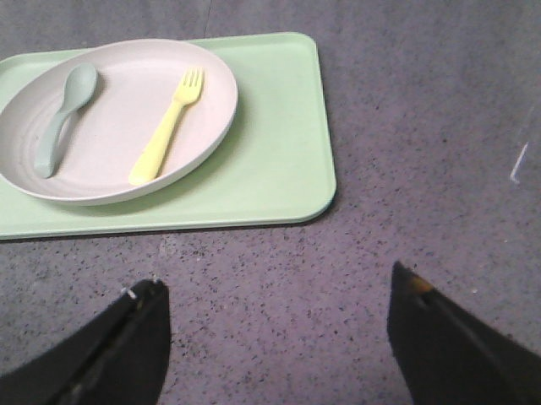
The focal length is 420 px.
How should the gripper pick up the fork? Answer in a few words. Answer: Gently, by its handle.
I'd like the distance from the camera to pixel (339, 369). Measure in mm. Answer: Close to 248 millimetres.
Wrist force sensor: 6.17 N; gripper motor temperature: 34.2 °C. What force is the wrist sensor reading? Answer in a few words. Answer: 6.17 N
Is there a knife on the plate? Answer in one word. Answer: No
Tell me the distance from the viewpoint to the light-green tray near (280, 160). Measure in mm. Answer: Looks like 359 millimetres.
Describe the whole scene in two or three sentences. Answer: A pale plate holding a grey-green spoon and a light yellow fork sits on a light green tray. The tray rests on a dark, speckled surface. Two dark gripper fingers reach in from the bottom of the view.
